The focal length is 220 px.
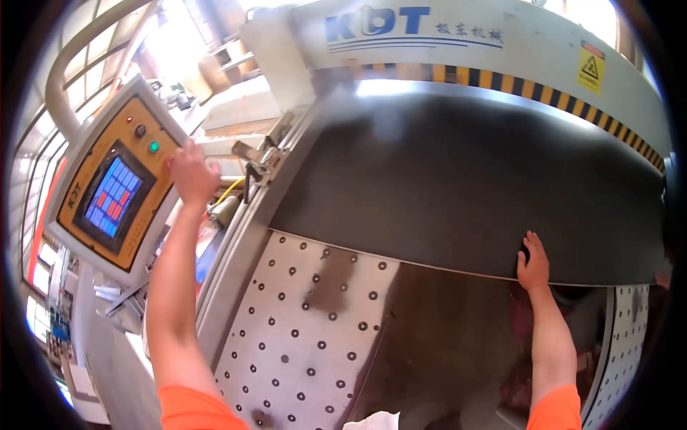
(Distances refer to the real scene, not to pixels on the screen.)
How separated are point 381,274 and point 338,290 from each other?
0.362 feet

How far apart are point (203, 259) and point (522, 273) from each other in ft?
3.265

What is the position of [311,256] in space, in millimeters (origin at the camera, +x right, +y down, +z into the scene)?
(-90, 130, 584)

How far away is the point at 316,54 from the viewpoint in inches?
28.52

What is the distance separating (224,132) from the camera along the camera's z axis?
1233 millimetres

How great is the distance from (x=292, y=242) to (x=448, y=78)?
86.5 centimetres

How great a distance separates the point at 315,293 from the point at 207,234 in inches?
22.17

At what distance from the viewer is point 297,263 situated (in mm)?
583

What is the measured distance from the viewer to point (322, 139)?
2.697 feet

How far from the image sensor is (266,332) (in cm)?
48.9

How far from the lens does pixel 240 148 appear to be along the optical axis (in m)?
0.640

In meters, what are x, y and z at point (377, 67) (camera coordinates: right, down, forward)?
(0.139, -0.594, 0.780)

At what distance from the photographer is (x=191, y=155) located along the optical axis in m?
0.332

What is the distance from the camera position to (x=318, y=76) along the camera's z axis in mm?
835

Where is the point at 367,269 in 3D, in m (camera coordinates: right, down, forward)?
(0.056, 0.149, 0.526)

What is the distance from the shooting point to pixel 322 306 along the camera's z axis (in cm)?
49.9
